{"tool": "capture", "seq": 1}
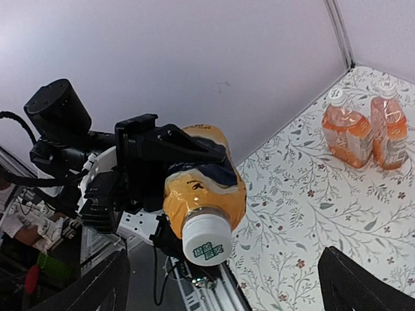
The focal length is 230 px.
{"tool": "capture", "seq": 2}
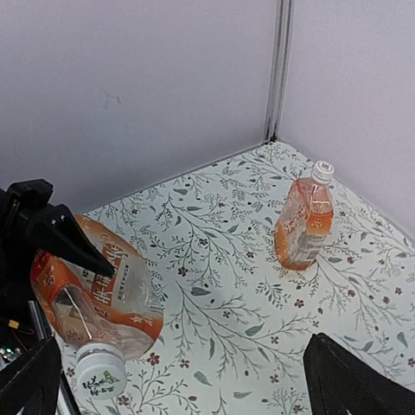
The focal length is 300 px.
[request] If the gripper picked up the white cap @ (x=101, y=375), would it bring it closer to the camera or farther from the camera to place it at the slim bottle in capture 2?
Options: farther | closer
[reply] farther
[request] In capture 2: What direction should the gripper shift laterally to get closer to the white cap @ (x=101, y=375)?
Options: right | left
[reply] left
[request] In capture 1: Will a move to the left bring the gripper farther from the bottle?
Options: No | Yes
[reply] No
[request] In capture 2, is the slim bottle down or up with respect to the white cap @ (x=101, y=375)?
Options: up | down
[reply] up
